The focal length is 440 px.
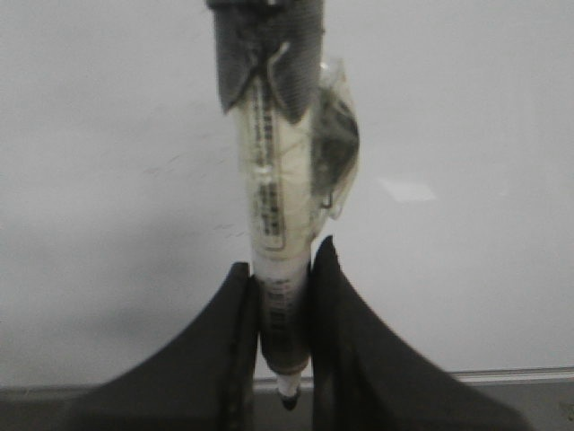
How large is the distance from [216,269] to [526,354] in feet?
0.755

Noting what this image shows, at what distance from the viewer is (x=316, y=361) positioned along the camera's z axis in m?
0.098

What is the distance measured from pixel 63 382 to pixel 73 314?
0.239ft

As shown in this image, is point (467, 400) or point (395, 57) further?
point (395, 57)

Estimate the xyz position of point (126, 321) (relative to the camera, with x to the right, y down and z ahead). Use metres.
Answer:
(-0.109, 0.085, 0.297)

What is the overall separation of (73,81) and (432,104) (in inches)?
6.99

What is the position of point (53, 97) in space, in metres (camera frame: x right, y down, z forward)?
(-0.117, -0.049, 0.221)

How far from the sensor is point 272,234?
0.095 meters

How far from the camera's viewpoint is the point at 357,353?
0.245 ft

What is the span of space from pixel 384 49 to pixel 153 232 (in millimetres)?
159

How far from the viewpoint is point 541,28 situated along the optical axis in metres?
0.201

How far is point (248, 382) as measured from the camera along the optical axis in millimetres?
85

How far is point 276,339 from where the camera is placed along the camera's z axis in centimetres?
10.8

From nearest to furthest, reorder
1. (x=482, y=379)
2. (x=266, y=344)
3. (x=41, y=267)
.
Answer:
(x=266, y=344) < (x=41, y=267) < (x=482, y=379)

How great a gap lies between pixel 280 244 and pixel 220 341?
2.5cm

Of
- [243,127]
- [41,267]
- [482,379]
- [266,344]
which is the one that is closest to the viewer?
[243,127]

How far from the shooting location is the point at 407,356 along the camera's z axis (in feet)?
0.240

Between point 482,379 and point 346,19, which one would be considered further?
point 482,379

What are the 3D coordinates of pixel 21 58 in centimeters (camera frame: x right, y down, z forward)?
(-12.7, -6.6, 21.3)

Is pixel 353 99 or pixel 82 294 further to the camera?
pixel 82 294

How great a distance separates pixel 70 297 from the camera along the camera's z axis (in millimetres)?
284

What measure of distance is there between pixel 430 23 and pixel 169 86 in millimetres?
125

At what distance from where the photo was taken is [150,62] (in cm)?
21.1
